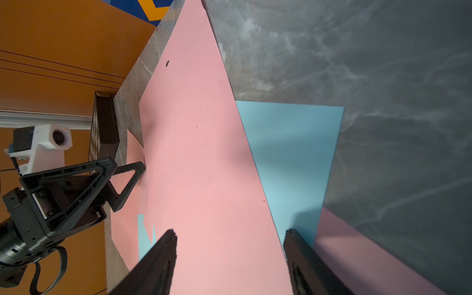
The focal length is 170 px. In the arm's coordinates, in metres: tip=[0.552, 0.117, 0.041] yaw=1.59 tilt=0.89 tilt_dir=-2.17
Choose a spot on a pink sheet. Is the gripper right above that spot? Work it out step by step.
Pink sheet: at (207, 201)
Going straight down, the gripper lands at: (260, 222)
Gap right in the picture ≈ -0.061 m
Gap up in the picture ≈ 0.000 m
Picture right, in the arm's axes = (cos(yaw), sin(yaw)) = (cos(1.59), sin(1.59)) = (-0.019, 1.000)
Picture up, in the arm's axes = (-sin(yaw), cos(yaw)) = (-1.000, -0.019)
Move = gap right × picture right + gap up × picture up = -0.061 × (-0.019, 1.000) + 0.000 × (-1.000, -0.019) = (0.001, -0.061) m
New position = tip + move = (0.552, 0.117) + (0.001, -0.061) = (0.553, 0.056) m
Length of the move = √(0.001² + (-0.061)²) = 0.061 m
Lined up (within 0.02 m)? 0.061 ≥ 0.02, so no
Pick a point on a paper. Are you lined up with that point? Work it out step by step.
Paper: at (292, 133)
Going straight down, the gripper lands at: (260, 222)
Gap right in the picture ≈ 0.023 m
Gap up in the picture ≈ 0.057 m
Picture right, in the arm's axes = (cos(yaw), sin(yaw)) = (cos(1.59), sin(1.59)) = (-0.019, 1.000)
Picture up, in the arm's axes = (-sin(yaw), cos(yaw)) = (-1.000, -0.019)
Move = gap right × picture right + gap up × picture up = 0.023 × (-0.019, 1.000) + 0.057 × (-1.000, -0.019) = (-0.057, 0.022) m
New position = tip + move = (0.552, 0.117) + (-0.057, 0.022) = (0.495, 0.139) m
Length of the move = √((-0.057)² + 0.022²) = 0.061 m
Lined up (within 0.02 m)? 0.061 ≥ 0.02, so no
